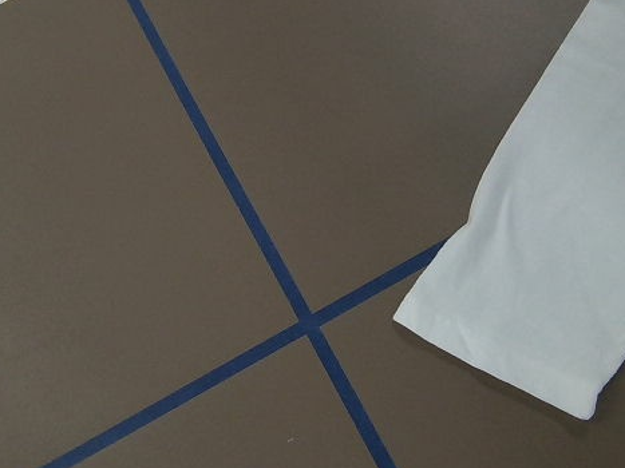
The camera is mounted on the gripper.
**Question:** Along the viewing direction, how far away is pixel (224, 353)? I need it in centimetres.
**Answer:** I'd say 41.5 centimetres.

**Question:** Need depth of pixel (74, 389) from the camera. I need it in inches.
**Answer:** 16.6 inches, roughly.

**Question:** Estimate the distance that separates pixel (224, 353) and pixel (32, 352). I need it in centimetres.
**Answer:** Estimated: 13.9 centimetres.

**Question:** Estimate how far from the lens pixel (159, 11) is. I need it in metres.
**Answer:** Its depth is about 0.524 metres.

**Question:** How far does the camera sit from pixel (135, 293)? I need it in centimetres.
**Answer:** 43.9 centimetres, roughly.

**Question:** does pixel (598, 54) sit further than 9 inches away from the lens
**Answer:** yep

